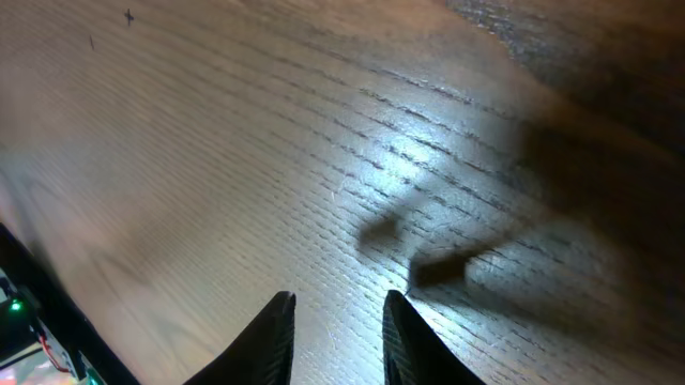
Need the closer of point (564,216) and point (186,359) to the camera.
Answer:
point (564,216)
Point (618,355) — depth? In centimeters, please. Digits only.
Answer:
7.2
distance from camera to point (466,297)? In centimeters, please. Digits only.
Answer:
8.8
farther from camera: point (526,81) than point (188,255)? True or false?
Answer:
false
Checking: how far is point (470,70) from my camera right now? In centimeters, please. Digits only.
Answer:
6.8
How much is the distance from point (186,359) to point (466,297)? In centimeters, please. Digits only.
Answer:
22.5
